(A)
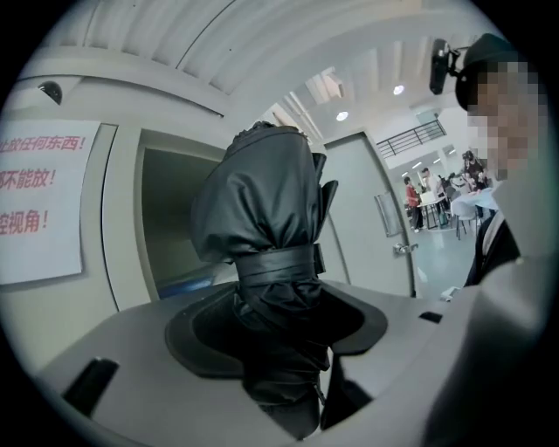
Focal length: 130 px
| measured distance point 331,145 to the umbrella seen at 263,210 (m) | 0.264 |
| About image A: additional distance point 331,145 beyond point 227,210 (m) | 0.160 |
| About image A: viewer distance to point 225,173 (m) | 0.104 |
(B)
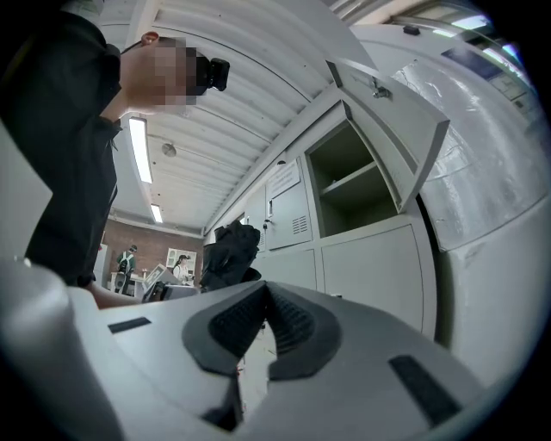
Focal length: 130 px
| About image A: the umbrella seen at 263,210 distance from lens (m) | 0.101 |
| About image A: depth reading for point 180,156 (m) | 0.161 |
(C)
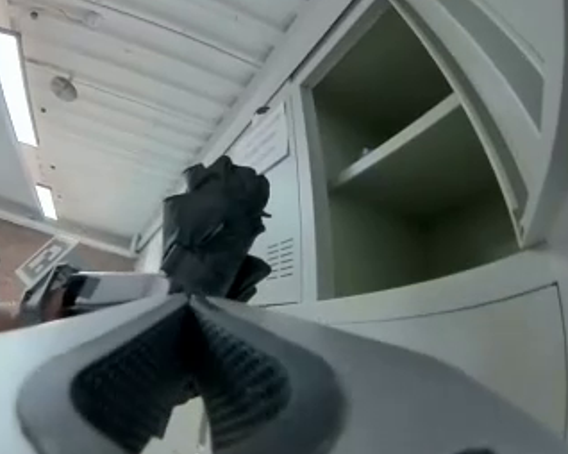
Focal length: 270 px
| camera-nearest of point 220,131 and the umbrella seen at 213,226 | umbrella seen at 213,226 |
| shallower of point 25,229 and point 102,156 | point 102,156 |
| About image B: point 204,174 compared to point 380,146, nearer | point 380,146 |
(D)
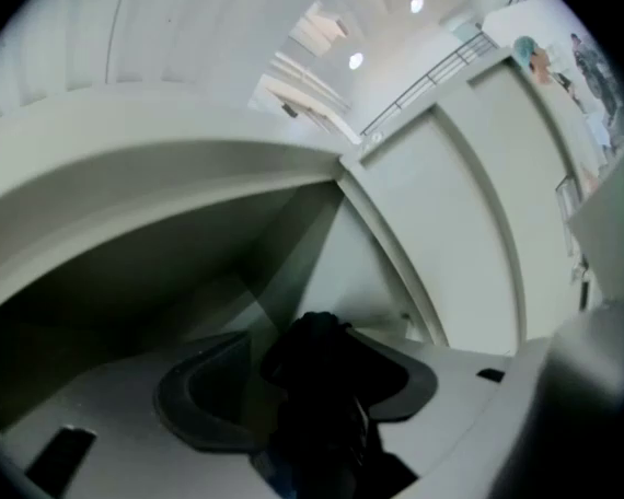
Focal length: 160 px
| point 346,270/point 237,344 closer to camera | point 237,344 |
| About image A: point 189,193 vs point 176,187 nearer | point 176,187 |
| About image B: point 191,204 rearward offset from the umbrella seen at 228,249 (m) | 2.694 |
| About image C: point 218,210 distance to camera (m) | 0.238 |
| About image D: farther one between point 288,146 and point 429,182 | point 429,182 |
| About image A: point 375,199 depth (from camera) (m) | 0.241 |
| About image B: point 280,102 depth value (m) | 1.132 |
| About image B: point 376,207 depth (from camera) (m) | 0.559 |
